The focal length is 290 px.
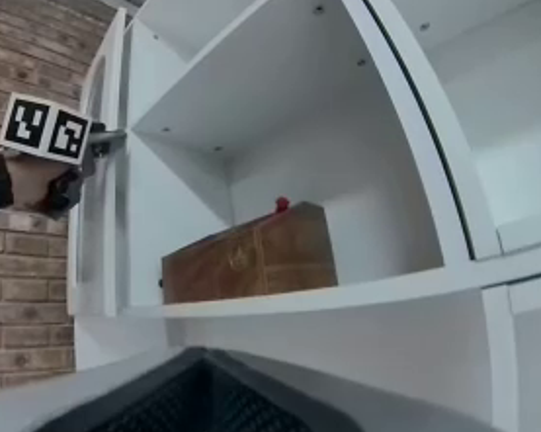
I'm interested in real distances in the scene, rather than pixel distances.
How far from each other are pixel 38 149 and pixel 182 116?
0.254m

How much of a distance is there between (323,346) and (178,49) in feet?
2.324

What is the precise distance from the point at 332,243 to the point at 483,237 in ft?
1.060

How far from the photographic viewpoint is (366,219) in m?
0.451

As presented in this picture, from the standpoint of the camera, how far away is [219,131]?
0.535 metres

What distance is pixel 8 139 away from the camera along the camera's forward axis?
24.2 centimetres

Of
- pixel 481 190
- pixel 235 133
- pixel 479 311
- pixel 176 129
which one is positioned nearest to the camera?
pixel 481 190

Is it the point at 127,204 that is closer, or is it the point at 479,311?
the point at 479,311

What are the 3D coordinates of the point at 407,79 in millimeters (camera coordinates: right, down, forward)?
(99, -94, 193)

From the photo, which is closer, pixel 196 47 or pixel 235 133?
pixel 235 133

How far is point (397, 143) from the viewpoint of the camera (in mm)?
430

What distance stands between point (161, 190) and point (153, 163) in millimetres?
52

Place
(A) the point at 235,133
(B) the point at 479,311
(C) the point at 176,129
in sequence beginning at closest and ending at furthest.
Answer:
(B) the point at 479,311 < (C) the point at 176,129 < (A) the point at 235,133

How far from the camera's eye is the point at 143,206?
45.0cm

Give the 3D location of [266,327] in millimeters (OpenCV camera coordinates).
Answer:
(-3, 212, 546)

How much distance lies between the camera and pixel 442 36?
37.6cm

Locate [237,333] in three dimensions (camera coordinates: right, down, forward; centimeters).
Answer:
(-6.3, 24.3, 58.7)

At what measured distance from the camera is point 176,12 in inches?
22.05

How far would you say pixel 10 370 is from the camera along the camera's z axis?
0.477 m

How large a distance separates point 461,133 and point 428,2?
27.8 cm

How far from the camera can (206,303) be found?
0.976 ft

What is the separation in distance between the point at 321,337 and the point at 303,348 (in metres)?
0.042
